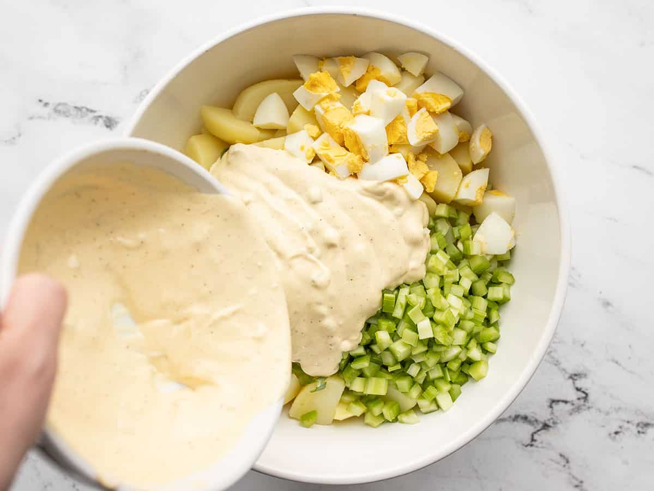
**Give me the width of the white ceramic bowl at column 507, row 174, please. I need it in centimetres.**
approximately 27.6 centimetres

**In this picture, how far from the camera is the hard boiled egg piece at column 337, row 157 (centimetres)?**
approximately 57.8 centimetres

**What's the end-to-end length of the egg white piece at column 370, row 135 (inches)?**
approximately 1.2 inches

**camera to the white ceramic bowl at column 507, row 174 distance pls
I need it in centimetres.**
approximately 59.8 centimetres

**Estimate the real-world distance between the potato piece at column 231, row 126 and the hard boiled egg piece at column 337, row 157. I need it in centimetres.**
approximately 7.0 centimetres

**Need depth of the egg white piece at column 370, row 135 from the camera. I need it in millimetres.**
approximately 568 millimetres

